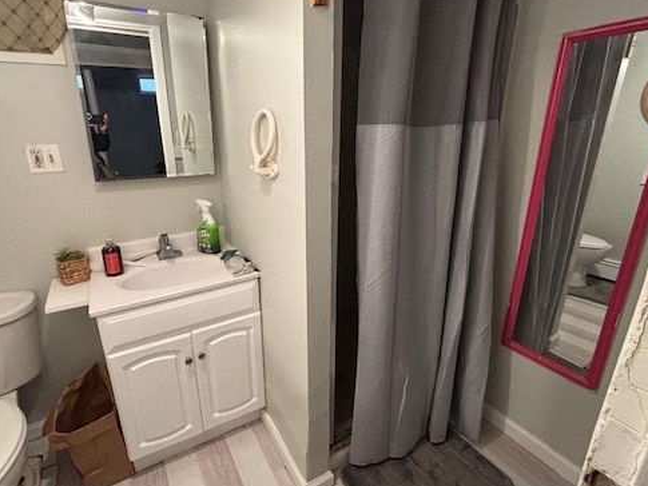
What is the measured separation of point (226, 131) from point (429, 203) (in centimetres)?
96

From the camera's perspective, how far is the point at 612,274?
1.21m

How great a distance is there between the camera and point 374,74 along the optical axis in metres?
1.02

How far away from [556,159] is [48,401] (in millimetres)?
2422

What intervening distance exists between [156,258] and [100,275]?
0.81ft

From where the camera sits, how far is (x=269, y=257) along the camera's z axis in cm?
126

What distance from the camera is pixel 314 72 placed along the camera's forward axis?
0.87 meters

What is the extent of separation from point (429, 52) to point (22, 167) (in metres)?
1.63

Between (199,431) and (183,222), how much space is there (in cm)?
100

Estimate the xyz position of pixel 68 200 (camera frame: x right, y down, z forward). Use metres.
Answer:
(-1.13, -0.19, 1.31)

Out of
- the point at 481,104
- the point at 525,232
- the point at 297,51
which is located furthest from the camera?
the point at 525,232

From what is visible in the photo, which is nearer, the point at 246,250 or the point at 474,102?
the point at 474,102

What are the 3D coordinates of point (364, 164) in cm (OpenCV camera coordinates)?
(12, -26, 107)

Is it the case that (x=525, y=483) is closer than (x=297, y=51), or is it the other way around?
(x=297, y=51)

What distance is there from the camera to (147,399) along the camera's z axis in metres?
1.24

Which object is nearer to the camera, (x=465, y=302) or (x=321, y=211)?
(x=321, y=211)

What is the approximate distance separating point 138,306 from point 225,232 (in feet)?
2.16

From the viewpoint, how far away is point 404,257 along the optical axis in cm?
122

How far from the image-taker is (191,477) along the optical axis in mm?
1343

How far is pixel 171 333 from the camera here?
1.23 metres

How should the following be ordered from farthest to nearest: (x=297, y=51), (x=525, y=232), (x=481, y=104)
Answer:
1. (x=525, y=232)
2. (x=481, y=104)
3. (x=297, y=51)

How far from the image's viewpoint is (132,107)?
1.35 metres

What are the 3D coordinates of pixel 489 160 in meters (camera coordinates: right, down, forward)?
(0.59, -0.30, 1.23)
